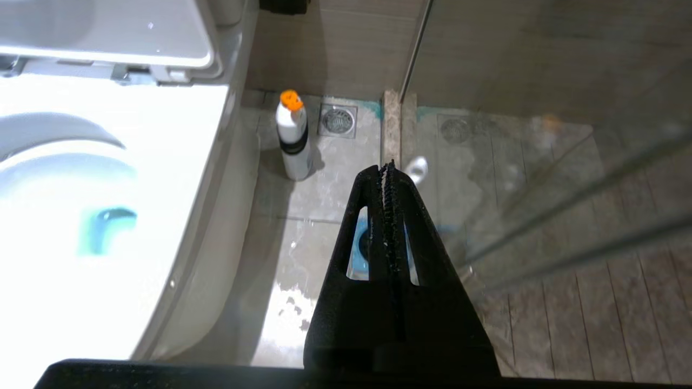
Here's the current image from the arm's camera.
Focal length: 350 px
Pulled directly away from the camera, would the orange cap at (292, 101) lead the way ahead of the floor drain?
No.

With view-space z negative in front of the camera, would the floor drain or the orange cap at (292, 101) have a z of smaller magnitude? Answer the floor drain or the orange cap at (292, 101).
The orange cap.

